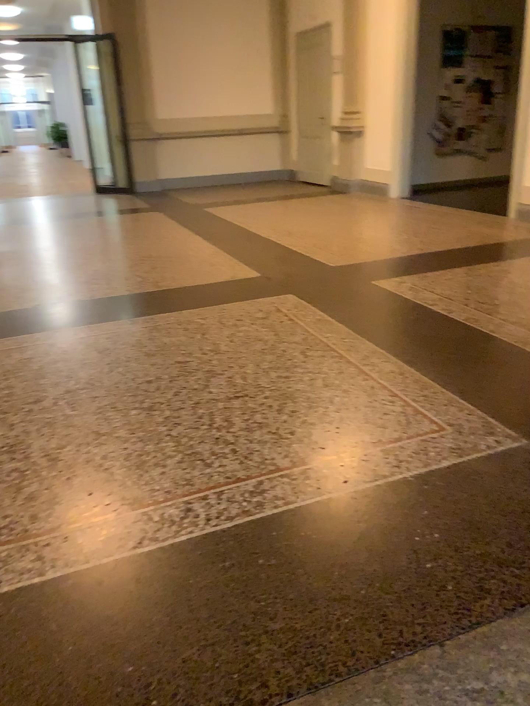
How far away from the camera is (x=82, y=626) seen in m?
1.30

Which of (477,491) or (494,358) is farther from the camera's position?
(494,358)

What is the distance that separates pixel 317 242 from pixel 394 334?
2.14 m

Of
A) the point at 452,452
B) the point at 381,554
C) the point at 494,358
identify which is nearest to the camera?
the point at 381,554

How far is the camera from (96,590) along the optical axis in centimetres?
140

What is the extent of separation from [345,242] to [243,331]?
2.13m

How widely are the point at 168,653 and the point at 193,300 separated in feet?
8.34

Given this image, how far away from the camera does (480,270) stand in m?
3.89

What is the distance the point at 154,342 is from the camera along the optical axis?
2.95 metres

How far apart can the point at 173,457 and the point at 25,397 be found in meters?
0.87

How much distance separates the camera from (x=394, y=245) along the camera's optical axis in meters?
4.71

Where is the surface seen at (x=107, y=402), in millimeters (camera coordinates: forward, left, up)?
(2338, 624, -230)

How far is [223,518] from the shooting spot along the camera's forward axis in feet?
5.39

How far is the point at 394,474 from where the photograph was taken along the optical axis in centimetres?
179

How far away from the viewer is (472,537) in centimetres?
150

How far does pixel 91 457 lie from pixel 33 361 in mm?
1034

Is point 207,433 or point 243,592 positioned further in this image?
point 207,433

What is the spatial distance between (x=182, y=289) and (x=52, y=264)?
140 centimetres

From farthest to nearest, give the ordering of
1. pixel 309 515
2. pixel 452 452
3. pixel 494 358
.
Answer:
pixel 494 358 → pixel 452 452 → pixel 309 515

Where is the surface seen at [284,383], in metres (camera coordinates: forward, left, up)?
(2.44, -0.09, -0.16)

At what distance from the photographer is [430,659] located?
1.19 meters

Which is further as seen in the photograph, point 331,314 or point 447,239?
point 447,239

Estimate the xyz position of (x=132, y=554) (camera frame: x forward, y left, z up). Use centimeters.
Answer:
(151, 34, -54)
